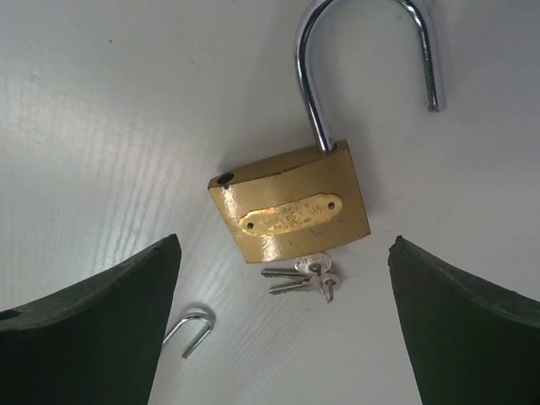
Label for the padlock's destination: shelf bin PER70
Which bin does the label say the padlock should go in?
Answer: Shelf bin PER70
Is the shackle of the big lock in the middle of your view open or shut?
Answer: The shackle is open, with one end swung free of the body.
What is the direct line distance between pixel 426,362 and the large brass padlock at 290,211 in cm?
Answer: 8.6
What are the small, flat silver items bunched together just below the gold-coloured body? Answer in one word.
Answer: Keys
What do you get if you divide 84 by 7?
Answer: Dividing 84 by 7 gives 12.
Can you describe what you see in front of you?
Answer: I see a pale, smooth surface with a brass padlock on it and a few small keys beside it. Another, smaller curved metal shackle is partly visible at the lower left. Two dark gripper fingers come in from the bottom corners.
